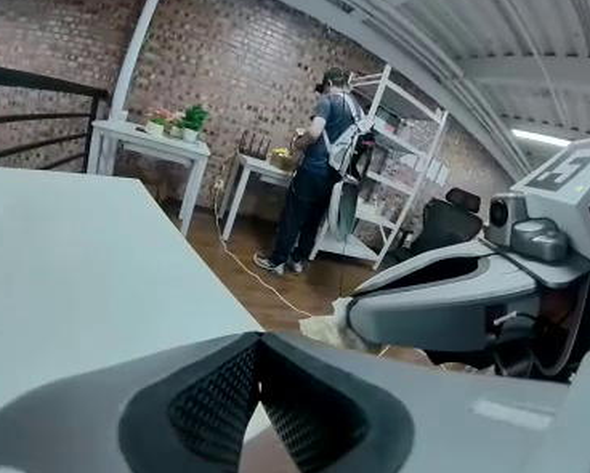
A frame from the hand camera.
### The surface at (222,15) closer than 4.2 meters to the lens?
yes

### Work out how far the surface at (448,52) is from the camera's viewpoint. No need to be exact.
Its depth is about 2.5 meters.

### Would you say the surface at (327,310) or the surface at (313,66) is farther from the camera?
Looks like the surface at (313,66).

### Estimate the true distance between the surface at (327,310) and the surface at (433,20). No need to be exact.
3.3 meters or so.

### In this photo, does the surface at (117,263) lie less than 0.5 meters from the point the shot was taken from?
yes

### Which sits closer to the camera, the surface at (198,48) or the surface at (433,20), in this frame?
The surface at (198,48).

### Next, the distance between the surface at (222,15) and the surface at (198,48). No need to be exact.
Around 0.4 meters.

